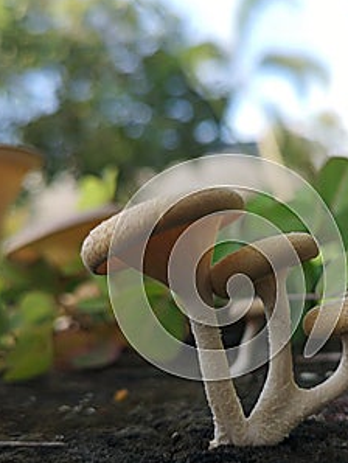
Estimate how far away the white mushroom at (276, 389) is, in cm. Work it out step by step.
Endpoints: (252, 247), (259, 446)
True size ~ 3.9 cm
Apparent size = sqrt((259 - 252)**2 + (446 - 247)**2) = 199 px
Focal length ~ 560 px
Depth = focal length * true size / apparent size = 560 * 3.9 / 199 = 11.0 cm
